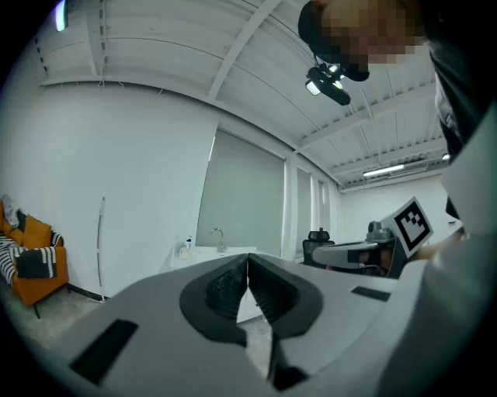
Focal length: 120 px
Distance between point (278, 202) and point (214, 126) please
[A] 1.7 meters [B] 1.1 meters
[A]
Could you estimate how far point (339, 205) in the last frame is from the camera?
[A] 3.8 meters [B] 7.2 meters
[A]
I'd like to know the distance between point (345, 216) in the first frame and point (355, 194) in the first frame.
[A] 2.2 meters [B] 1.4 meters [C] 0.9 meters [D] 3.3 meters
[C]
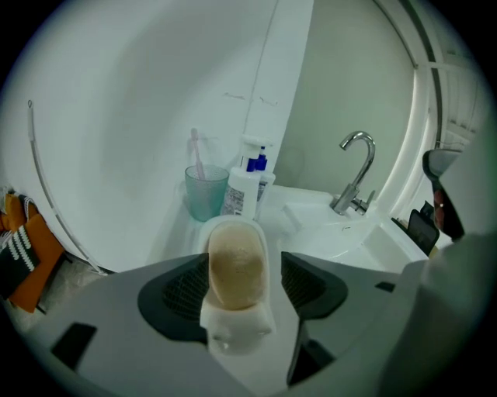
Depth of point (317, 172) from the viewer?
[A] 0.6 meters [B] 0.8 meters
[A]
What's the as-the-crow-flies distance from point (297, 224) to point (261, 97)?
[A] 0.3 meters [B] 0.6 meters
[A]
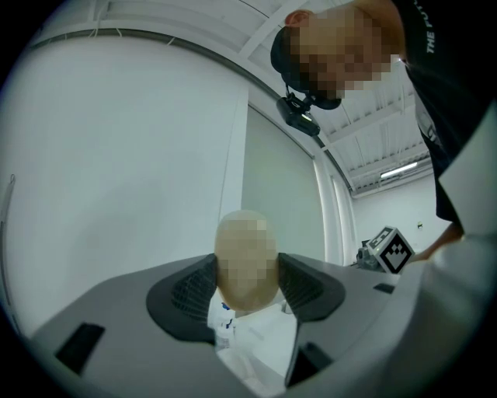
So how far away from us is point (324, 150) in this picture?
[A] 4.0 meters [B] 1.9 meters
[B]
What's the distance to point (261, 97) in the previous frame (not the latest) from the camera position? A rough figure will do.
0.2 meters
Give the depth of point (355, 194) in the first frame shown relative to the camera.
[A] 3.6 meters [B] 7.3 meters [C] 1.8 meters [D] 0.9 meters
[A]
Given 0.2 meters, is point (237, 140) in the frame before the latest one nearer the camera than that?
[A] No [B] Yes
[A]
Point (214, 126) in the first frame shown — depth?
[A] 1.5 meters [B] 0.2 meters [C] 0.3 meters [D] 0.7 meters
[A]
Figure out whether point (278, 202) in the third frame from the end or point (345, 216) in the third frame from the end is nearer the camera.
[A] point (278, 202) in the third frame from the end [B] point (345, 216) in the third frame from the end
[A]
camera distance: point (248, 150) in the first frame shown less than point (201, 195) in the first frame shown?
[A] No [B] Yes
[A]
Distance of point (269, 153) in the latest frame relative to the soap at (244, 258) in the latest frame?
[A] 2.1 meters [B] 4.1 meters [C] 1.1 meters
[C]
